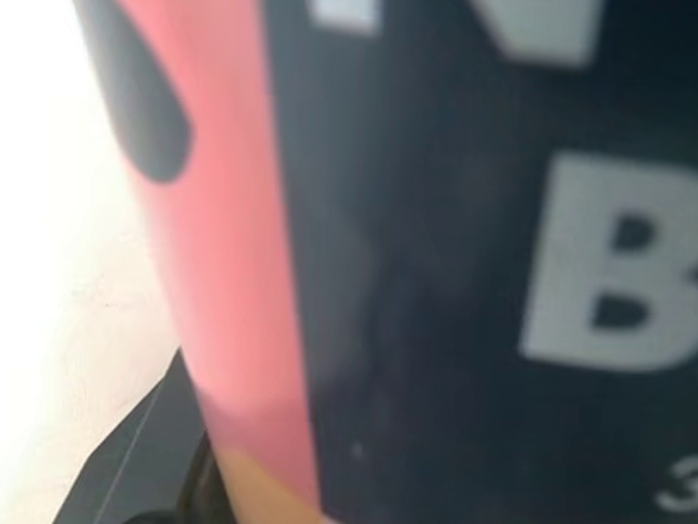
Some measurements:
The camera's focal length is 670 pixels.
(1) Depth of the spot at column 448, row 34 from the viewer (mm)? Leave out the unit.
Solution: 39
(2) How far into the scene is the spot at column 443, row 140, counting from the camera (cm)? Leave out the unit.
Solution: 4.2
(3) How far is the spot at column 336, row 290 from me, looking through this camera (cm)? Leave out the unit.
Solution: 5.0
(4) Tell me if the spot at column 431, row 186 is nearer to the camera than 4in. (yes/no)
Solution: yes
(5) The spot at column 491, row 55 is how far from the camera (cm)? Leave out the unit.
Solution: 3.9
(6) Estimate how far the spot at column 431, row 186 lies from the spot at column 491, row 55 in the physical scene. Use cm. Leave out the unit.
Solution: 0.9
